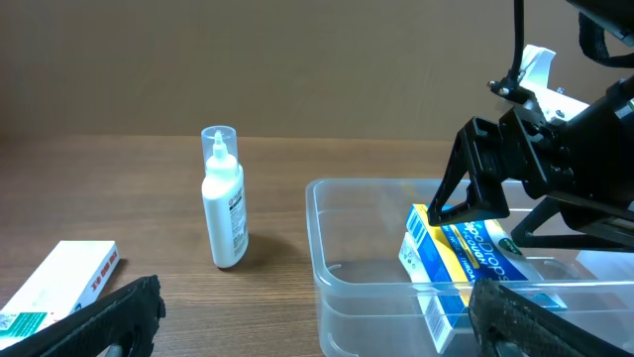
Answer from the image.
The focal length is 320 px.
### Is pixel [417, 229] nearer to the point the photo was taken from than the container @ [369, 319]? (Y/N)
N.

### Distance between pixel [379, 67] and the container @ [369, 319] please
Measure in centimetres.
46.3 centimetres.

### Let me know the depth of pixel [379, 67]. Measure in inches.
22.4 inches.

